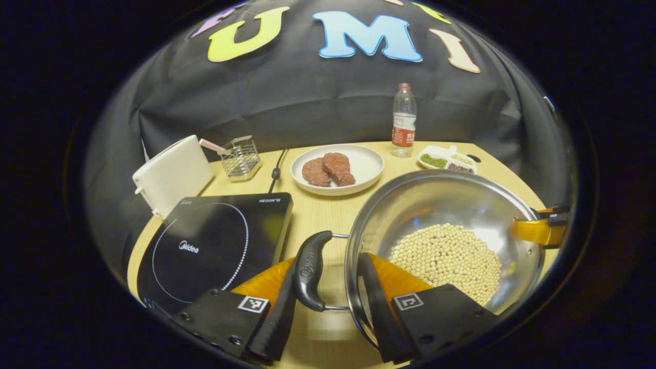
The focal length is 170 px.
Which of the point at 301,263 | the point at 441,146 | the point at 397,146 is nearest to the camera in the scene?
the point at 301,263

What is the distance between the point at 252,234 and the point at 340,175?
207 millimetres

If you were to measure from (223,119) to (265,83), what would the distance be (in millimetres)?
213

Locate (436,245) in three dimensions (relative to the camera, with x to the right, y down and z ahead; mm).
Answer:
(147, 88, 173)

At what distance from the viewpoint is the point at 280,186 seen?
0.369 metres

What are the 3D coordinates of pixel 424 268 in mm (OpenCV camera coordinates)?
(118, 111, 151)

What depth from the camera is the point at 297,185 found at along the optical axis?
0.362m

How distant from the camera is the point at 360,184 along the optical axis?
0.931 ft

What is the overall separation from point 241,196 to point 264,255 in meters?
0.134

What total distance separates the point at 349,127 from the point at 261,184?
350mm

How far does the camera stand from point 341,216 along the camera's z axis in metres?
0.274

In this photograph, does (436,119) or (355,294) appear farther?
(436,119)

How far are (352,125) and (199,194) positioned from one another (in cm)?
55.7

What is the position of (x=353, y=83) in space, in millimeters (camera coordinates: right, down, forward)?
(82, -376, 415)

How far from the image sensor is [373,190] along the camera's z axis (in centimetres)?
31.5

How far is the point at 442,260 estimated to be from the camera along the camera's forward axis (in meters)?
0.153

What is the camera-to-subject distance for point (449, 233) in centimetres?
18.3

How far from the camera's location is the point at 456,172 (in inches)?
7.49

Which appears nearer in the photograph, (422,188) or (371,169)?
(422,188)

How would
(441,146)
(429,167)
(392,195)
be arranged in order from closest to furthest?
(392,195)
(429,167)
(441,146)

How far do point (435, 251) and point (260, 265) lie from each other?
21.5 centimetres

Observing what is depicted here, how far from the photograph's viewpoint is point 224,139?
0.505m

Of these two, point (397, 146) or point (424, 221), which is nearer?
point (424, 221)
